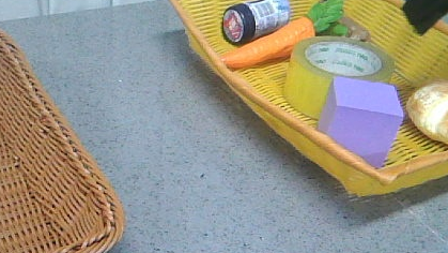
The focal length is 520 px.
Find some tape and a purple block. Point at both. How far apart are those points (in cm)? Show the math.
Tape: pixel (321, 58), depth: about 59.0 cm
Purple block: pixel (361, 116), depth: about 47.4 cm
Difference in the image plane: about 8.3 cm
Depth difference = 59.0 - 47.4 = 11.6 cm
Distance = sqrt(difference in the image plane^2 + depth difference^2) = sqrt(8.3^2 + 11.6^2) = 14.3 cm
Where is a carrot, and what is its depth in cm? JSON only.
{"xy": [276, 46], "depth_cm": 63.5}
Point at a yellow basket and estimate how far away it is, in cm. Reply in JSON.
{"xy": [445, 53], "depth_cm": 62.1}
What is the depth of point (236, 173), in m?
0.510
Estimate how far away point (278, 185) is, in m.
0.498
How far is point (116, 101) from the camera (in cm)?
59.0
